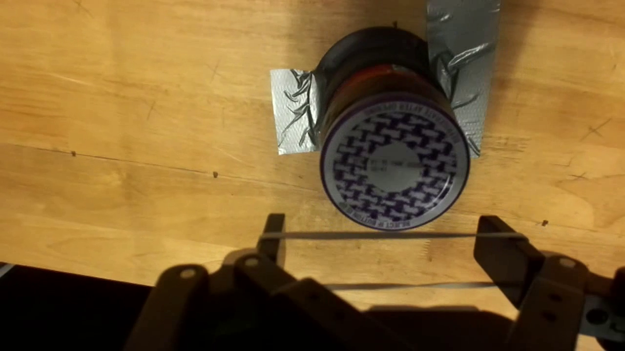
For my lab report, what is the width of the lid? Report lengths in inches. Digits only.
2.4
